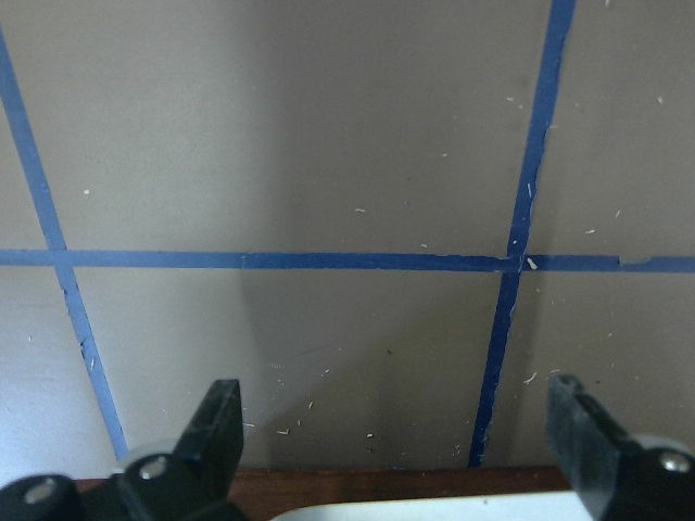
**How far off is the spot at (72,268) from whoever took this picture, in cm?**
Roughly 27.3 cm

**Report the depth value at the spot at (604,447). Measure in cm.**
Roughly 10.7 cm

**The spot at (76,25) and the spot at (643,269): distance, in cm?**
Roughly 29.3 cm

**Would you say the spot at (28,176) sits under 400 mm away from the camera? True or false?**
True

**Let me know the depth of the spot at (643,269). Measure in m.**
Roughly 0.265 m

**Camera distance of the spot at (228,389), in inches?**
Roughly 5.3 in

